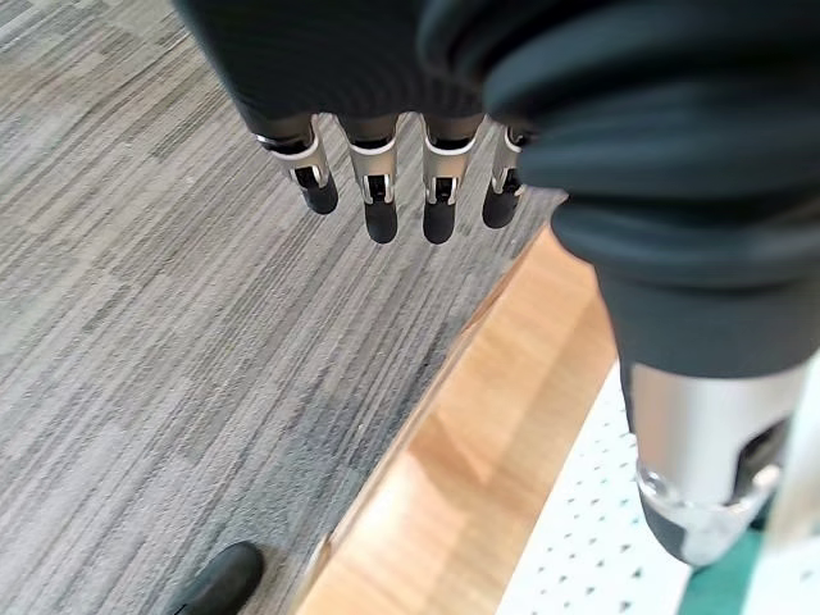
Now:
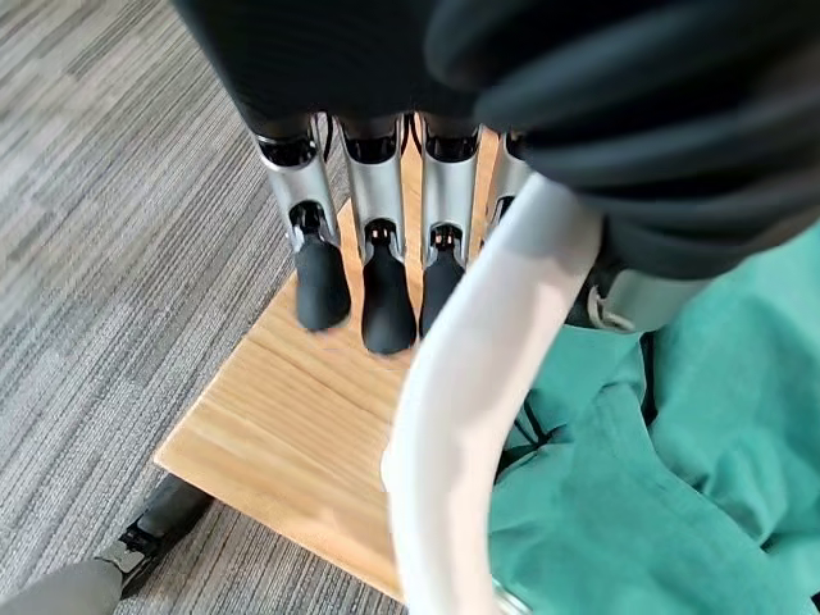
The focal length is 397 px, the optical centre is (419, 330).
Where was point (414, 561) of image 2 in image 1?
moved
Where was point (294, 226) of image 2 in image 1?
moved
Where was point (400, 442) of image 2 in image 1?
moved
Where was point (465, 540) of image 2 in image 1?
moved
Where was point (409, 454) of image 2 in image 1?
moved
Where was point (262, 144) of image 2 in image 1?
on the gripper
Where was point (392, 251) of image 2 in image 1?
moved
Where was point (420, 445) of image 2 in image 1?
moved
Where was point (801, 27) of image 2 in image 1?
on the gripper
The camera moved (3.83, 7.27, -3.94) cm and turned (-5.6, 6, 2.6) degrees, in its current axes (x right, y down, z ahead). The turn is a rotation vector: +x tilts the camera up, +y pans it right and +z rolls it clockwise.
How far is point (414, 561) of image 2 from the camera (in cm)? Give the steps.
In image 1: it moved, so can't triangulate
Depth by eye ~ 6.7 cm
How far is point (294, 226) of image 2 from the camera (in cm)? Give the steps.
In image 1: it moved, so can't triangulate
Depth by eye ~ 11.2 cm
